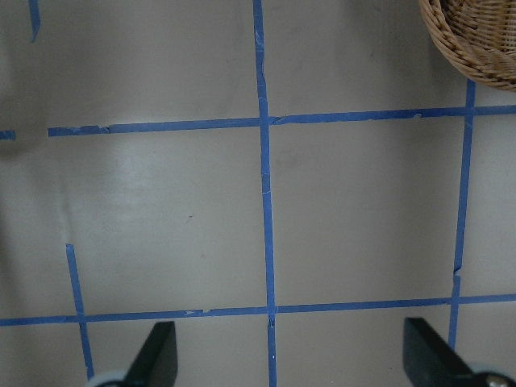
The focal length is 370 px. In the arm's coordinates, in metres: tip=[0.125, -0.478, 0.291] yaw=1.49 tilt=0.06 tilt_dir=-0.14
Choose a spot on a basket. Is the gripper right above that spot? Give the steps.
Basket: at (473, 31)
Spot straight below the gripper: (271, 204)
Gap right in the image ~ 0.219 m
Gap up in the image ~ 0.188 m
Image right, in the arm's axes = (cos(yaw), sin(yaw)) = (cos(1.49), sin(1.49)) = (0.081, 0.997)
Image up, in the arm's axes = (-sin(yaw), cos(yaw)) = (-0.997, 0.081)
Move = gap right * image right + gap up * image up = 0.219 * (0.081, 0.997) + 0.188 * (-0.997, 0.081) = (-0.170, 0.234) m
Goal = tip + move = (0.125, -0.478) + (-0.170, 0.234) = (-0.045, -0.244) m
Distance to move = sqrt((-0.170)**2 + 0.234**2) = 0.289 m
Lined up (within 0.02 m)? 0.289 >= 0.02, so no
